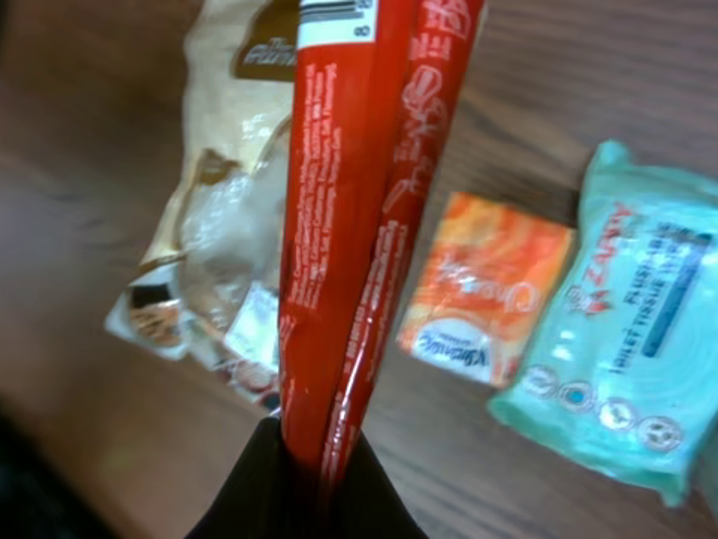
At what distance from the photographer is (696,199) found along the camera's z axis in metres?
0.187

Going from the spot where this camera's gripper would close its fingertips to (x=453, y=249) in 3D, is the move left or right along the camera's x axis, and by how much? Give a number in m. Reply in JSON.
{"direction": "right", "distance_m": 0.049}

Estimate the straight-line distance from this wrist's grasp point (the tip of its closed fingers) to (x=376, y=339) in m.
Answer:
0.034

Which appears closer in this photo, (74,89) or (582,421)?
(582,421)

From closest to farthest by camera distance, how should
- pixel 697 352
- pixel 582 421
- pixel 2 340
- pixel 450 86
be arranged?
pixel 450 86 → pixel 697 352 → pixel 582 421 → pixel 2 340

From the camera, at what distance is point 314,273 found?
0.073 m

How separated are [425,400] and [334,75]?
0.672ft

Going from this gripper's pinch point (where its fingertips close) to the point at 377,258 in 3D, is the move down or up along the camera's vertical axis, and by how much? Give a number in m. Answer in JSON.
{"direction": "up", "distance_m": 0.036}

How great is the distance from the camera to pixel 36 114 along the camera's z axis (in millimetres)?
339

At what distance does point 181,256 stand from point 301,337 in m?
0.223

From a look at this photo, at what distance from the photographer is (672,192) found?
0.190 metres

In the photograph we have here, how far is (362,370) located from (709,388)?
0.174m

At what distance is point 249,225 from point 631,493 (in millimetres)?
219

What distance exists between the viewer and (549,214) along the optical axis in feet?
0.731

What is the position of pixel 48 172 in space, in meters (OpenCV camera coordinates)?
(-0.229, -0.071, 0.338)

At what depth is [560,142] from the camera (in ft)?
0.720

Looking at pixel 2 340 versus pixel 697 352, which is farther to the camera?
pixel 2 340

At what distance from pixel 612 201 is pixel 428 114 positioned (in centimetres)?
15.0

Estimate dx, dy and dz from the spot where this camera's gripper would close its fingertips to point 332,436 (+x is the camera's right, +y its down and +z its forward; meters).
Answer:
(0.004, -0.009, -0.020)

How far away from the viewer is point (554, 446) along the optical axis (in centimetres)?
21.7

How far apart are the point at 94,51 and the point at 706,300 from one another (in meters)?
0.367

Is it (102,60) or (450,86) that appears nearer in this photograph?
(450,86)

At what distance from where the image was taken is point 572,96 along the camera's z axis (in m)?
0.216

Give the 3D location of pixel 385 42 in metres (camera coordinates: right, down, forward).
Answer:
(0.004, -0.033, 0.071)

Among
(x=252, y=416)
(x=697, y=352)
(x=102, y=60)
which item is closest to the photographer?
(x=697, y=352)

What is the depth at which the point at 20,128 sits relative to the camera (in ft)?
1.136

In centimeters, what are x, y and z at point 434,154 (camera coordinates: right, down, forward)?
(1.1, -1.7, 7.2)
